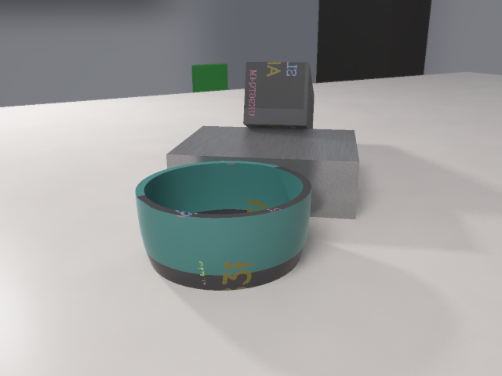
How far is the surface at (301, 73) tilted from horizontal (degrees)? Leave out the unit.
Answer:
71
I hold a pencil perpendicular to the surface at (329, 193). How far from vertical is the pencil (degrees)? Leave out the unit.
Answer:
90
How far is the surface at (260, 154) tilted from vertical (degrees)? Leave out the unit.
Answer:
89
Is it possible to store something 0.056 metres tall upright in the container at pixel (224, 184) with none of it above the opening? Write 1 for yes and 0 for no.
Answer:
0
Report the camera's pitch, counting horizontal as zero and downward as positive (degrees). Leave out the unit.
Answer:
19
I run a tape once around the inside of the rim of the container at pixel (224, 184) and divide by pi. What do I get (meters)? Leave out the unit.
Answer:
0.080
